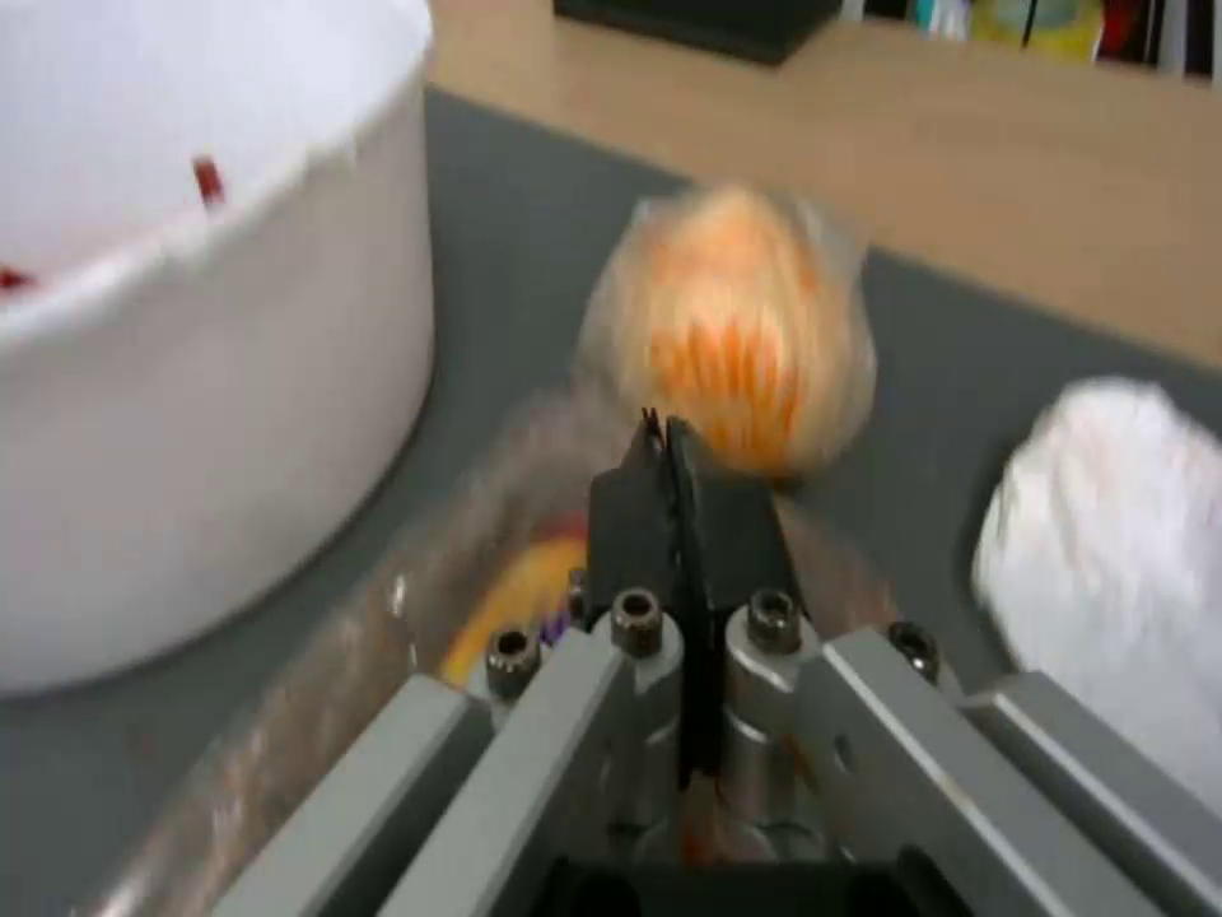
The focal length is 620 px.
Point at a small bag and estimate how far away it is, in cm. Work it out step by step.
Position in the image: (733, 326)
Edges: (613, 253), (873, 389)
Span in pixels = sqrt((873 - 613)^2 + (389 - 253)^2) = 293 px
Actual span ≈ 8.5 cm
Distance = focal length * actual span / span in pixels = 620 * 8.5 / 293 = 18.0 cm
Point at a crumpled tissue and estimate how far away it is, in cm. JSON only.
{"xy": [1108, 562], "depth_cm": 16.3}
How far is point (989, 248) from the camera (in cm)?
28.2
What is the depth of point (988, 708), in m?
0.07
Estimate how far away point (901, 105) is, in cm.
37.4
